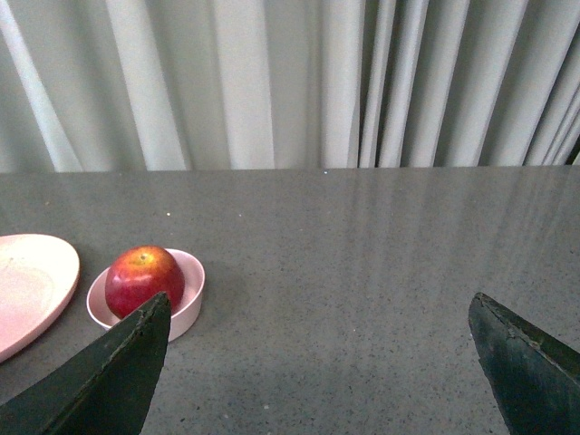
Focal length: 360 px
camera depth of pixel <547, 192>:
660 millimeters
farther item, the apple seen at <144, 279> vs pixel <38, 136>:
pixel <38, 136>
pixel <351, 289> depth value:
442 millimeters
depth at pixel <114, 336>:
79 millimeters
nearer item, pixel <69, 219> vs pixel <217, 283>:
pixel <217, 283>
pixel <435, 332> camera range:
385 millimeters
